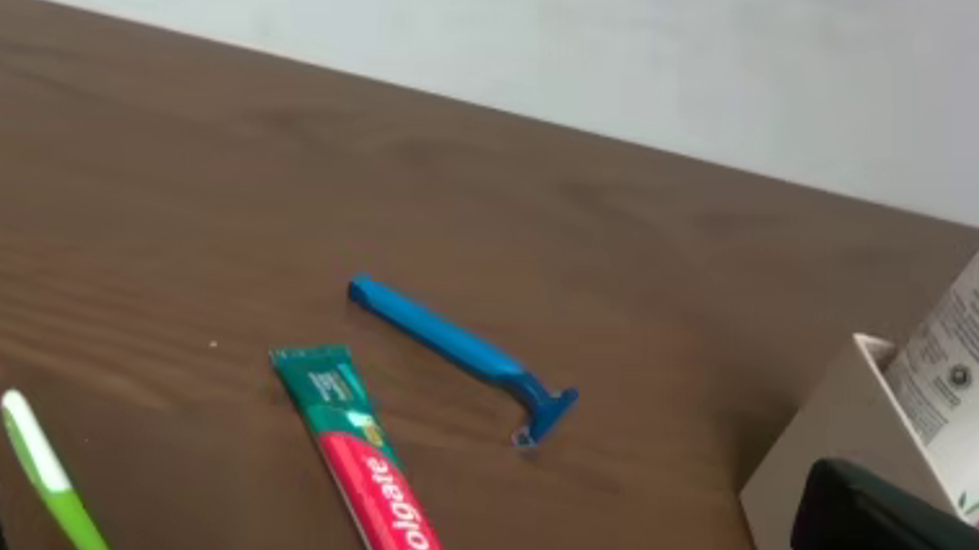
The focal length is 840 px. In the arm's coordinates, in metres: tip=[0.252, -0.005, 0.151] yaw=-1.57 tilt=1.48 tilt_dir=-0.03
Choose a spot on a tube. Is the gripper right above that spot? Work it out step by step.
Tube: at (316, 367)
Where the gripper would land: below the image
Offset right in the image ≈ 0.015 m
Offset up in the image ≈ 0.189 m
Image right, in the arm's axes = (cos(yaw), sin(yaw)) = (cos(-1.57), sin(-1.57)) = (0.001, -1.000)
Image up, in the arm's axes = (-sin(yaw), cos(yaw)) = (1.000, 0.001)
Move = offset right × image right + offset up × image up = 0.015 × (0.001, -1.000) + 0.189 × (1.000, 0.001) = (0.189, -0.015) m
Goal = tip + move = (0.252, -0.005) + (0.189, -0.015) = (0.441, -0.020) m
Distance to move = √(0.189² + (-0.015)²) = 0.190 m
Lined up (within 0.02 m)? 0.190 ≥ 0.02, so no
